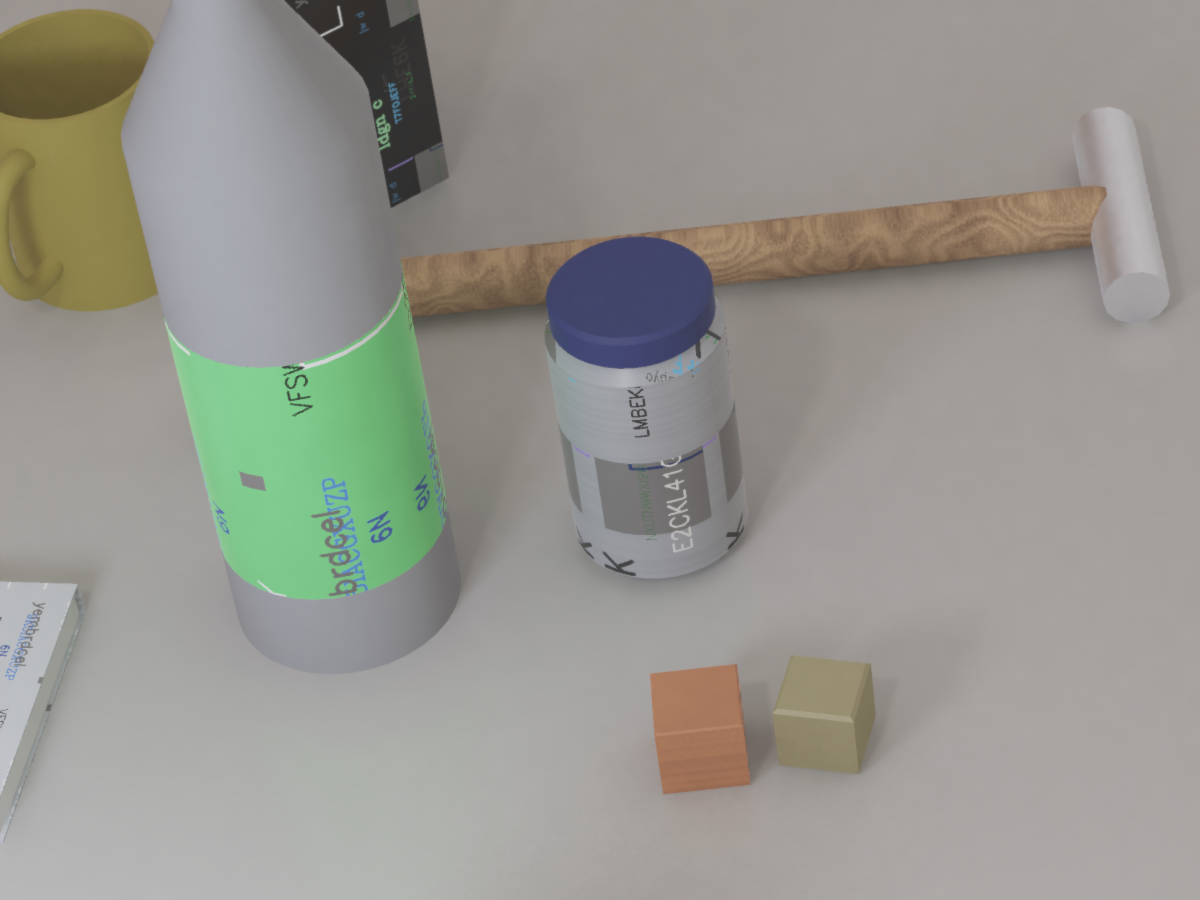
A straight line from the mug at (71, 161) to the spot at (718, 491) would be 32 cm long.
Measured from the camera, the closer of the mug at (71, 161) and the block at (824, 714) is the block.
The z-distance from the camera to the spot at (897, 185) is 167 cm.
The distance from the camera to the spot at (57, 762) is 147 cm.
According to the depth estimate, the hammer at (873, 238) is 162 cm from the camera.
